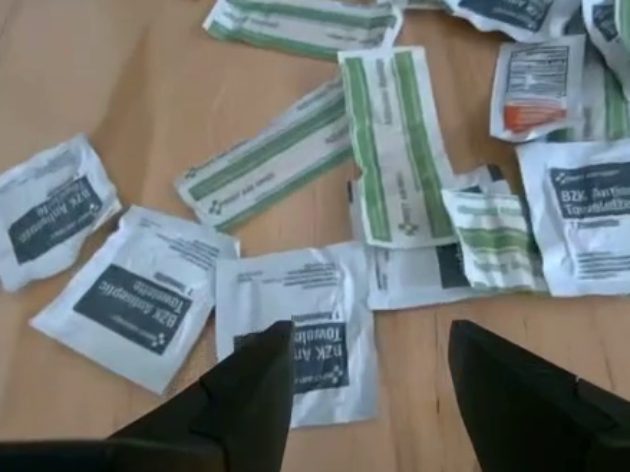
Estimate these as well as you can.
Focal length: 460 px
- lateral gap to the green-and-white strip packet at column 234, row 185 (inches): 1.9 left
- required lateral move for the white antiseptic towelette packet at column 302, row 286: left
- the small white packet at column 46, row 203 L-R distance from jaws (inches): 4.9 left
